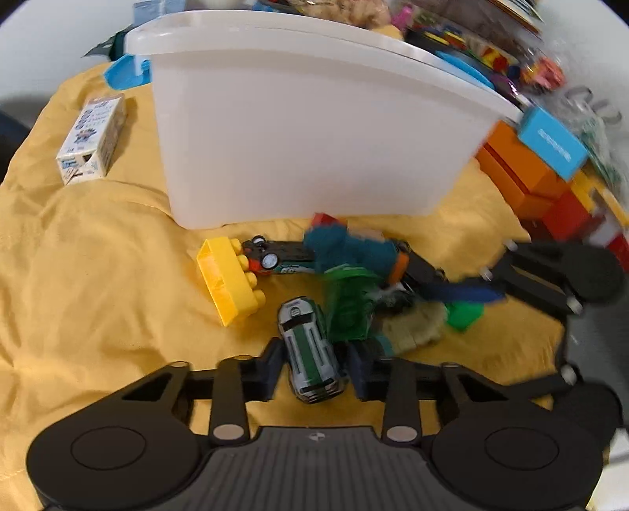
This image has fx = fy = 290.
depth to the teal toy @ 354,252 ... 17 cm.
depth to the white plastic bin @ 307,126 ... 15 cm.
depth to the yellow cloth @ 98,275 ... 15 cm.
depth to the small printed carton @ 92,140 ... 19 cm.
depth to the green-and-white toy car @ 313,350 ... 14 cm.
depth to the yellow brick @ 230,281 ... 16 cm.
